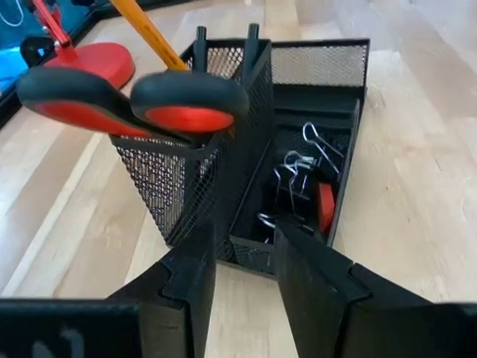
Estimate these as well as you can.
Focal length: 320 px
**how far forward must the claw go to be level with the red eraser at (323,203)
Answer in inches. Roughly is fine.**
3 inches.

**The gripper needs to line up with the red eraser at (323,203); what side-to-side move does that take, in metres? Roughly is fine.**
Right 0.06 metres.

